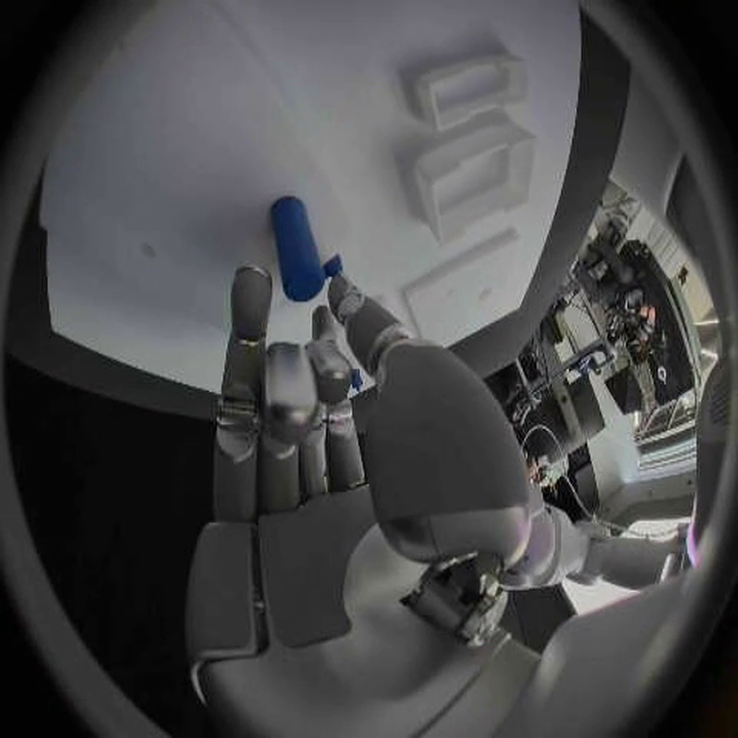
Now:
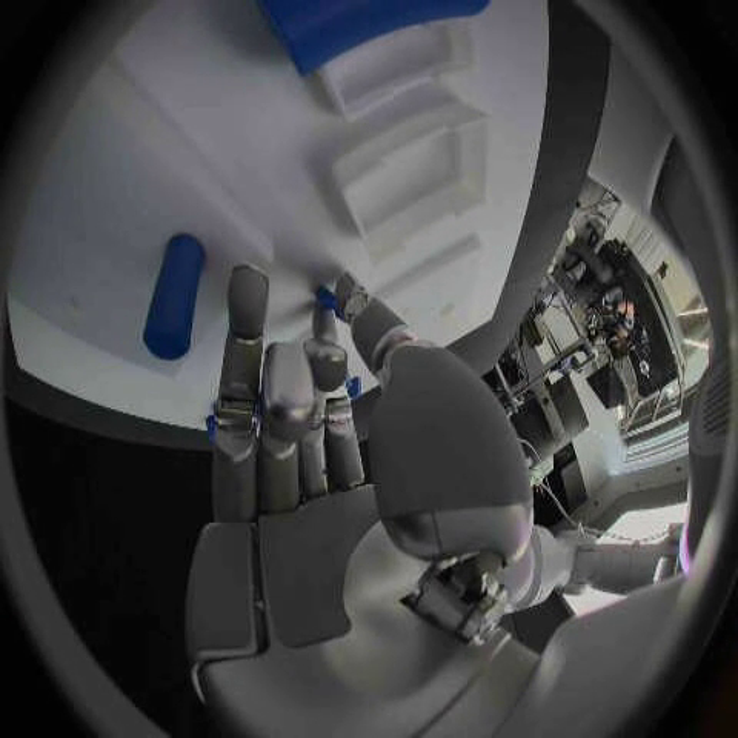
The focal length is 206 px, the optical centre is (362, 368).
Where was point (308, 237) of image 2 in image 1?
[387, 217]
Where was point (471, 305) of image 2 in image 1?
[504, 292]
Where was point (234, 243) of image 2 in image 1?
[334, 211]
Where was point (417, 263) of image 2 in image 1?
[466, 250]
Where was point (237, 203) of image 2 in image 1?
[336, 177]
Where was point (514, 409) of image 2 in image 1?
[532, 406]
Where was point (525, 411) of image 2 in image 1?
[542, 409]
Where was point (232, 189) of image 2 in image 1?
[335, 165]
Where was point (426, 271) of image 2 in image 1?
[474, 257]
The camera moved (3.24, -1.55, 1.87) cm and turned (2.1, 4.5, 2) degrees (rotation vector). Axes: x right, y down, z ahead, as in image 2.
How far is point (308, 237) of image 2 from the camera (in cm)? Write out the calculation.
In image 1: (387, 217)
Lens distortion: too large to triangulate
Estimated depth ≈ 9.8 cm
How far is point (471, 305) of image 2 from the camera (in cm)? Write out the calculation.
In image 1: (504, 292)
Lens distortion: too large to triangulate
Estimated depth ≈ 20.3 cm
